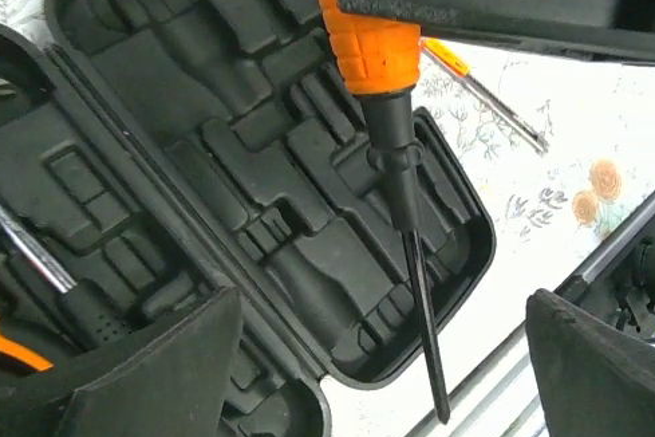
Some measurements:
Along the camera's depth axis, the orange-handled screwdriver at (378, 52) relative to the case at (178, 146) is closer.
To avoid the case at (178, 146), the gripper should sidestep right.
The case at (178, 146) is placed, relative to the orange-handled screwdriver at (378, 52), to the left in this shot.
